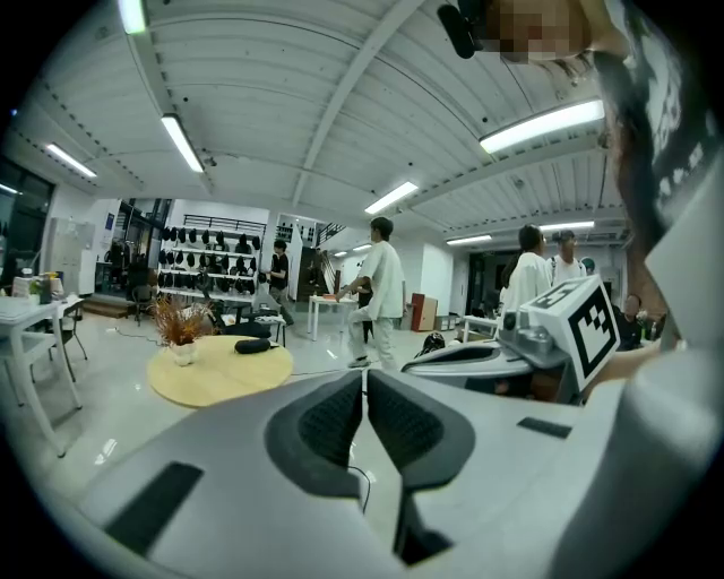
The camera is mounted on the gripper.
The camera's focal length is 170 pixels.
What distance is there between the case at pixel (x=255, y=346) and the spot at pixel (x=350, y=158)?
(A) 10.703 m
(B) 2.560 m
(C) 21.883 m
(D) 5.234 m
B
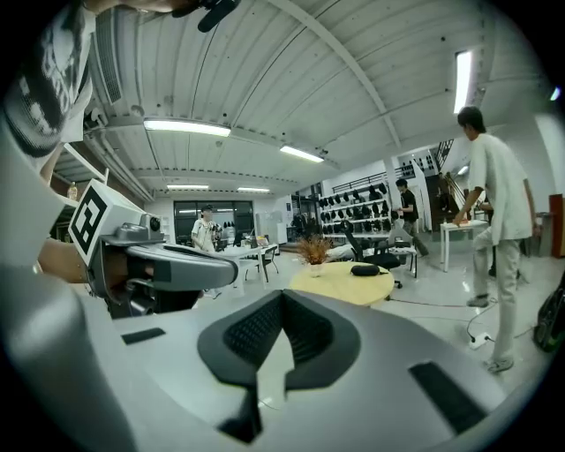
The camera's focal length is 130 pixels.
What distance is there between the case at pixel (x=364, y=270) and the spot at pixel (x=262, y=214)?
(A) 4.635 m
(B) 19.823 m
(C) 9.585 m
A
